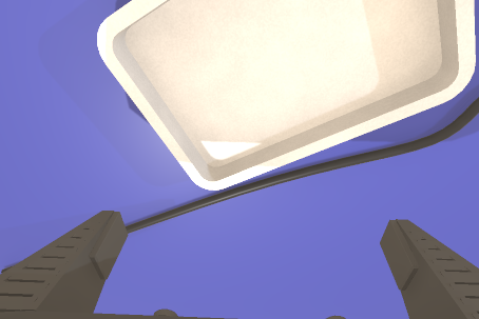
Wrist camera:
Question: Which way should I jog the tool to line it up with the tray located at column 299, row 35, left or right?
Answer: Right

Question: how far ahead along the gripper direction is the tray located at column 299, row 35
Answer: 4.7 cm

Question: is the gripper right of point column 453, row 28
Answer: Nope

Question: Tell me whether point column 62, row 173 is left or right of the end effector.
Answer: Left

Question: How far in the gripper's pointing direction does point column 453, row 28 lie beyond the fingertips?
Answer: 3.6 cm

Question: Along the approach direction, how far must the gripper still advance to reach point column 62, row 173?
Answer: 5.1 cm

